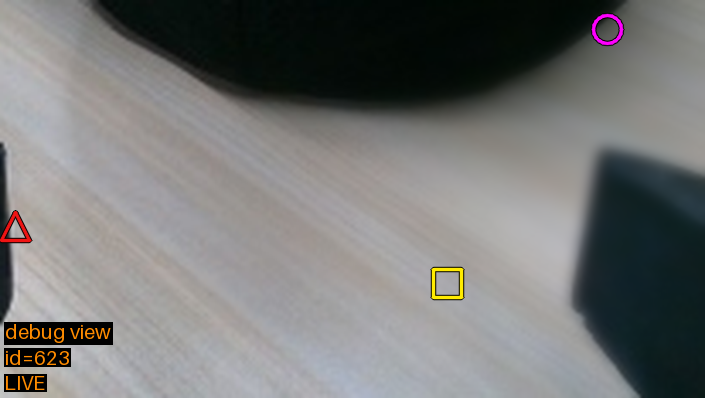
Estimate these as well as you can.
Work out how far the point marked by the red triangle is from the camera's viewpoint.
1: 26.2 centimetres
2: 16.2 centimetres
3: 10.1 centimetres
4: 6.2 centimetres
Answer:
2: 16.2 centimetres
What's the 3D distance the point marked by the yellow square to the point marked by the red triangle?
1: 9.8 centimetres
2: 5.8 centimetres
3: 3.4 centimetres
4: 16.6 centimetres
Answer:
1: 9.8 centimetres
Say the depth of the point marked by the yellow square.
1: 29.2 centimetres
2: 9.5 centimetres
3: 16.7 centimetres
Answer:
3: 16.7 centimetres
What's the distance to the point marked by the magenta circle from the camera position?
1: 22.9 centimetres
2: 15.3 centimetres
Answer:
1: 22.9 centimetres
